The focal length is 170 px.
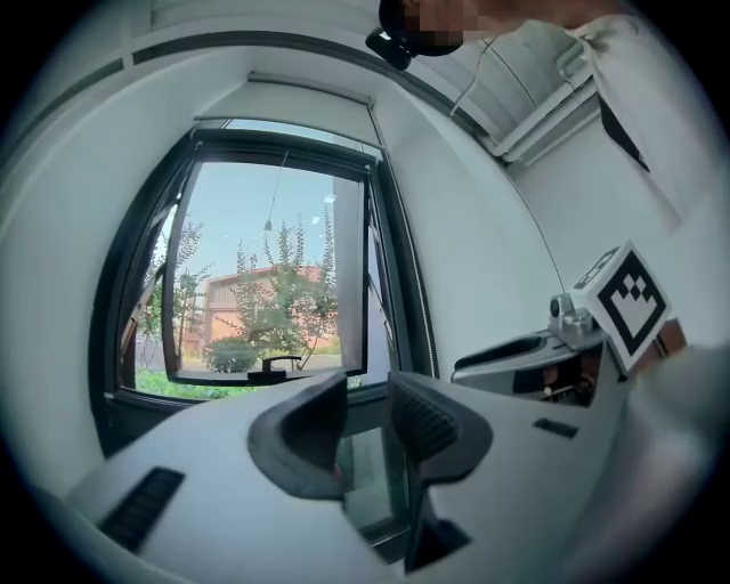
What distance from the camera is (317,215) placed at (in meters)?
0.576

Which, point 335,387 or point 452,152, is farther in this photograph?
point 452,152

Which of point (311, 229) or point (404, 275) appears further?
point (311, 229)

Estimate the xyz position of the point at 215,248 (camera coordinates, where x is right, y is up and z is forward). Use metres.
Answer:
(-0.468, 0.130, 0.427)

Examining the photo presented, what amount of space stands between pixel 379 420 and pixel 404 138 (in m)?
0.870

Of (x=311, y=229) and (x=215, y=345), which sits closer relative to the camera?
(x=215, y=345)

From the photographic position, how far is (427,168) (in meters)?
0.416

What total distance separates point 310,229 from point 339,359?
0.460 meters

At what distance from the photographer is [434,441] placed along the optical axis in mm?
60

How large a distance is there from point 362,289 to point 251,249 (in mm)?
389

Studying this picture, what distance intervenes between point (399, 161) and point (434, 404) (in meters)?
0.708

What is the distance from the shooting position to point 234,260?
1.486ft

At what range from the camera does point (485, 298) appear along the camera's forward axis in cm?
28.6

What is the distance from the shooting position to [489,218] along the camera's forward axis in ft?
0.891

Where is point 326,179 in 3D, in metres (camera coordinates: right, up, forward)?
(-0.151, 0.435, 0.601)

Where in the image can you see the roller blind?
[309,95]

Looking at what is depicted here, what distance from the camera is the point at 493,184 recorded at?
0.911ft

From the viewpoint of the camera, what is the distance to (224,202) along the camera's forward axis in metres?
0.443
